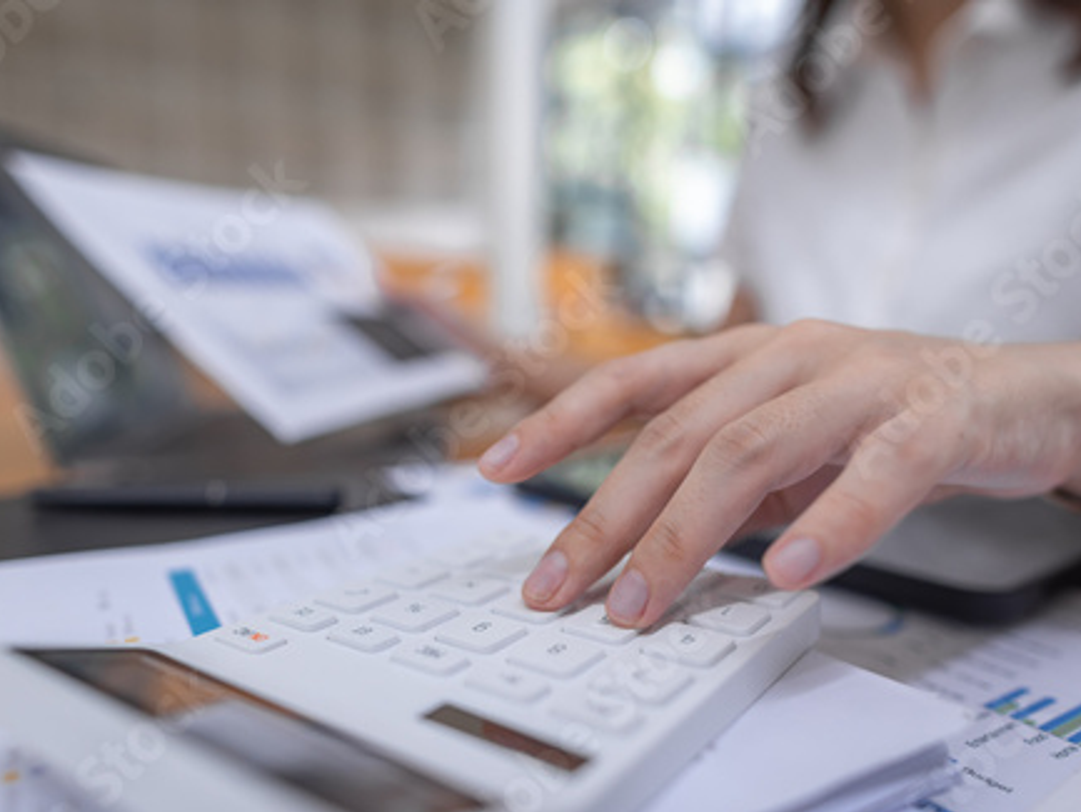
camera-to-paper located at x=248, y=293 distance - 47.4 centimetres
